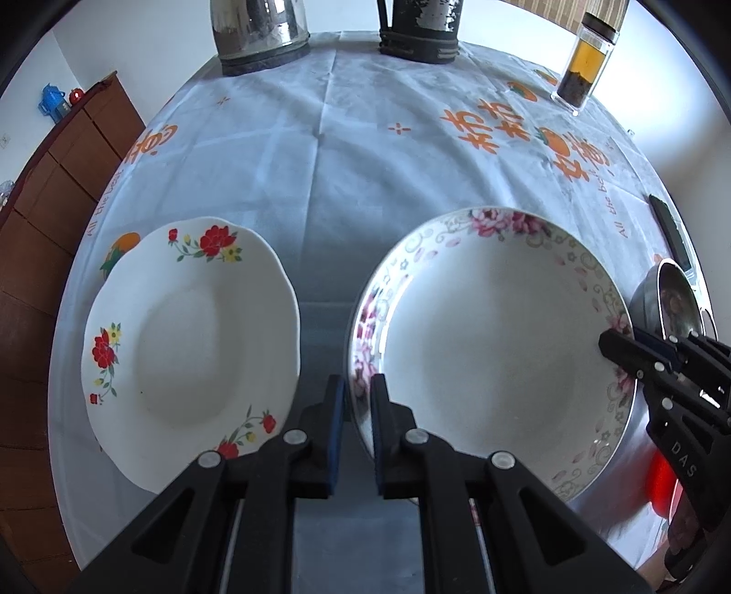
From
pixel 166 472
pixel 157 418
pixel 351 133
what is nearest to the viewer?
pixel 166 472

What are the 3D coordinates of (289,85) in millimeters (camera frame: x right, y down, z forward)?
(-88, -293, 265)

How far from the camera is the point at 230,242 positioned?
0.157 metres

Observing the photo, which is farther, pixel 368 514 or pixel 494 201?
pixel 494 201

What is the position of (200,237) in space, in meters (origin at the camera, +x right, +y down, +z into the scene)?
(-0.105, -0.050, 0.160)

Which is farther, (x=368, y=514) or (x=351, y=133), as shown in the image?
(x=351, y=133)

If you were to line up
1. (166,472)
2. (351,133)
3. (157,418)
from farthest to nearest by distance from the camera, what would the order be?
(351,133), (157,418), (166,472)

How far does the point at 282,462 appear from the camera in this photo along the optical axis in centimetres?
6.3

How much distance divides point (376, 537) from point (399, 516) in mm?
20

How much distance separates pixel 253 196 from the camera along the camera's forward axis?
0.200m

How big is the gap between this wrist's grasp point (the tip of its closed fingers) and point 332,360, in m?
0.034

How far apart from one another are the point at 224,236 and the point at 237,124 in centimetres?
18.8

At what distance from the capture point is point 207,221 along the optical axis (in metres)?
0.157

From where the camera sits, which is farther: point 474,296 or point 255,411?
point 474,296

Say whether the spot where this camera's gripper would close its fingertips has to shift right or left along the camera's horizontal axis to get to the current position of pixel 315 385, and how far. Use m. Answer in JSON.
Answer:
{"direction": "left", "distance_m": 0.024}

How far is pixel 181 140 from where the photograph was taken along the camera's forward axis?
9.37 inches

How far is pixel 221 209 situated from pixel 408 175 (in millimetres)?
155

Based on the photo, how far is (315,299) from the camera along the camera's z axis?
17.2cm

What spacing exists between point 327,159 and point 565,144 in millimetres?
313

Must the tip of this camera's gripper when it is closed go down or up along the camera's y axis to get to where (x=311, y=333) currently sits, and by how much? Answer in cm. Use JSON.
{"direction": "up", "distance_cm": 2.2}

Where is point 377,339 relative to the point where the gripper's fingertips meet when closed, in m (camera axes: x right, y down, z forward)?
(0.010, -0.021, 0.007)

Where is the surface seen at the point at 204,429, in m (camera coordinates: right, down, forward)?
(-0.092, 0.071, 0.140)

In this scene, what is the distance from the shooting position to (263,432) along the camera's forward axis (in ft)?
0.397

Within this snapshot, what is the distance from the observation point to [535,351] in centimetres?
14.9

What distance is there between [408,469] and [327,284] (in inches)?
5.08

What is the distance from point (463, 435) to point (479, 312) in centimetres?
7.2

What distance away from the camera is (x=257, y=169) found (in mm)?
211
